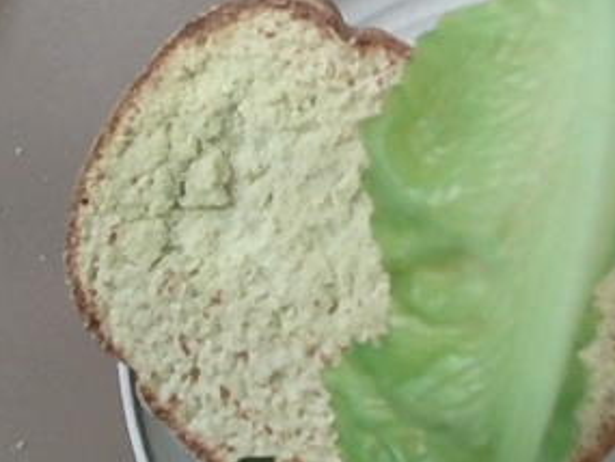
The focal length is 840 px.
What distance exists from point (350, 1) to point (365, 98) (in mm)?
39

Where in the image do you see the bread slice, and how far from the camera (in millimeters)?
(240, 247), 206 millimeters

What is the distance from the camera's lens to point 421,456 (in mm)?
117

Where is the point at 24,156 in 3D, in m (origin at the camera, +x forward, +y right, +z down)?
(0.291, -0.093, -0.025)

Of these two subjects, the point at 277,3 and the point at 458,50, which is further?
the point at 277,3

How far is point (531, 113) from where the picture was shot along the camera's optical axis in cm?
10.5

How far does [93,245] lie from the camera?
8.46 inches

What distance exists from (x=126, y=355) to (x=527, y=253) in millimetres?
133

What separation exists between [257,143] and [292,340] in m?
0.047

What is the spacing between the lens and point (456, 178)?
0.358 feet

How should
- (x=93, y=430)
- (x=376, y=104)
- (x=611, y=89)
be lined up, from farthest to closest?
(x=93, y=430)
(x=376, y=104)
(x=611, y=89)

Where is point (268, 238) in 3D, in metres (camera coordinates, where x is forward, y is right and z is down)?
(0.202, -0.009, 0.002)

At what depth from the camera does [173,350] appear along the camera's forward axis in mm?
211

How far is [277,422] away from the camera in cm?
20.3

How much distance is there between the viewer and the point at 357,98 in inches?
7.52

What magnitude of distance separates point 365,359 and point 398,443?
13mm

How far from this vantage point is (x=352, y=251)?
19.4cm

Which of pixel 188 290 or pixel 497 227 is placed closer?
pixel 497 227

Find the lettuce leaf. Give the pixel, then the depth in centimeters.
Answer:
(508, 311), 10.9 centimeters
